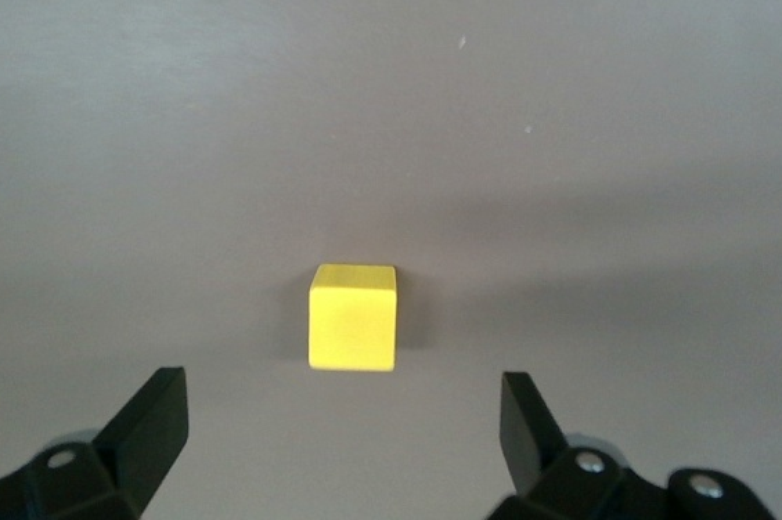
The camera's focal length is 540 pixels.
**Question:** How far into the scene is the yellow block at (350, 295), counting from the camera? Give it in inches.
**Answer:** 11.7 inches

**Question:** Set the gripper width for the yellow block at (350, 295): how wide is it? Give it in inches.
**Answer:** 1.8 inches

